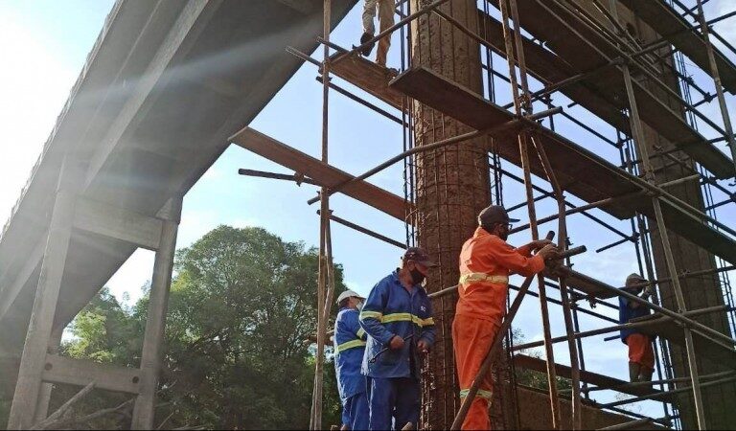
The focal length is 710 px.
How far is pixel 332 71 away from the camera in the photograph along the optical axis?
354 inches

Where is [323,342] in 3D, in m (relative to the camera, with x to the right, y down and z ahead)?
(-0.44, 1.25, 7.00)

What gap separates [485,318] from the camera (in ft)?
17.9

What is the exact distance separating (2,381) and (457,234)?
1914 cm

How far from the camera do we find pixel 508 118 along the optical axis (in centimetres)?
629

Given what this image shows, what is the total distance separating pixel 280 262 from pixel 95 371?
45.4 ft

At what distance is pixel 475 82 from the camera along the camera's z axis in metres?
8.00

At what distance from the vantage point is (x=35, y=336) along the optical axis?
1366 centimetres

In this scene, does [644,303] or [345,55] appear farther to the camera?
[345,55]

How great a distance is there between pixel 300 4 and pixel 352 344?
632cm

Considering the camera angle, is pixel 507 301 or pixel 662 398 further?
pixel 662 398

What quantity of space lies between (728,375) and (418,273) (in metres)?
5.71

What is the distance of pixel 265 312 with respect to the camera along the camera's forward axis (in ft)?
84.8

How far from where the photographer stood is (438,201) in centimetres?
736

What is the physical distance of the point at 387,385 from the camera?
571 centimetres

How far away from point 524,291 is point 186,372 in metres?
20.2

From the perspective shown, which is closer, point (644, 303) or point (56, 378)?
point (644, 303)

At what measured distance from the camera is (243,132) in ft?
22.8

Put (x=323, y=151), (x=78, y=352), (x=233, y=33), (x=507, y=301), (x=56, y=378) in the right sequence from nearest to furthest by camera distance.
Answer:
(x=507, y=301) < (x=323, y=151) < (x=233, y=33) < (x=56, y=378) < (x=78, y=352)

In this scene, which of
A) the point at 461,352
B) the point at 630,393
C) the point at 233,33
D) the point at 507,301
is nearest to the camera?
the point at 461,352

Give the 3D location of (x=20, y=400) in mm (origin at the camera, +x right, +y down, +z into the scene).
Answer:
(-6295, 3360, 12930)

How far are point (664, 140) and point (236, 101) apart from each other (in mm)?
7789

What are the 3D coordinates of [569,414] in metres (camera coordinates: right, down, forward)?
(2.27, 2.23, 8.02)
